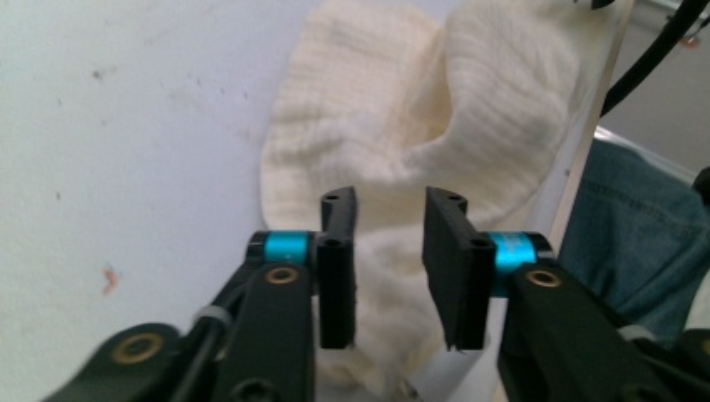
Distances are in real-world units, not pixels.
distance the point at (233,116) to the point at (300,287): 16 cm
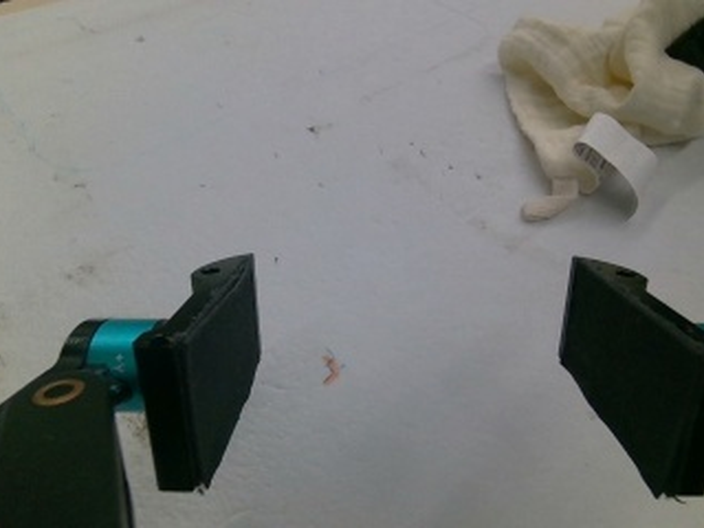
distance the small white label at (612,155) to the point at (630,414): 17 cm
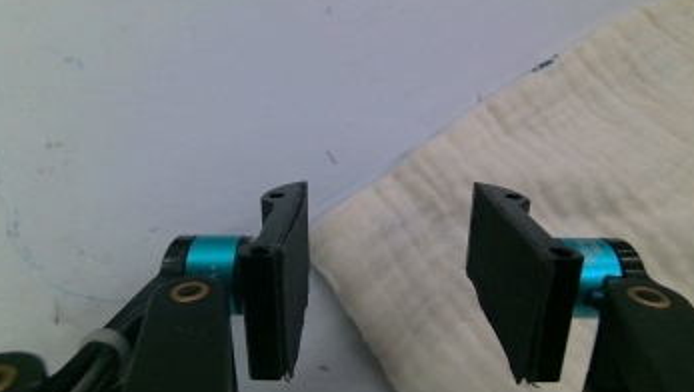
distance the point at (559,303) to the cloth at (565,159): 10 cm
